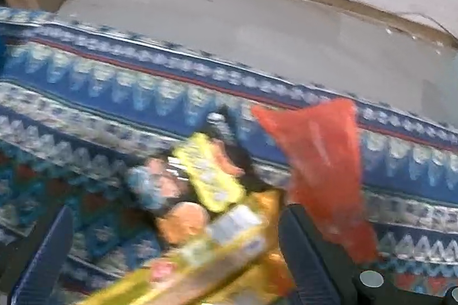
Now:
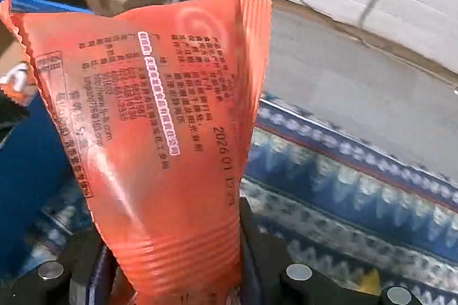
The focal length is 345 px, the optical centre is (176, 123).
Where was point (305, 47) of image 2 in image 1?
[220, 6]
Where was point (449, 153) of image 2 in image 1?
[388, 93]
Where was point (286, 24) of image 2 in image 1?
out of view
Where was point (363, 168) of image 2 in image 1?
[244, 92]
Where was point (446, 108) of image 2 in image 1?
[379, 48]
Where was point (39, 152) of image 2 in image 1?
out of view
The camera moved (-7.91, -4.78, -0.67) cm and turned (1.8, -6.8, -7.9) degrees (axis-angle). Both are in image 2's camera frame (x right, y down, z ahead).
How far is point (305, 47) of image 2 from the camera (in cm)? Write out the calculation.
In image 1: (220, 6)
Lens distortion: too large to triangulate
Depth by eye ≈ 78.8 cm
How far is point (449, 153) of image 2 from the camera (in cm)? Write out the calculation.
In image 1: (388, 93)
Lens distortion: too large to triangulate
Depth by eye ≈ 61.0 cm
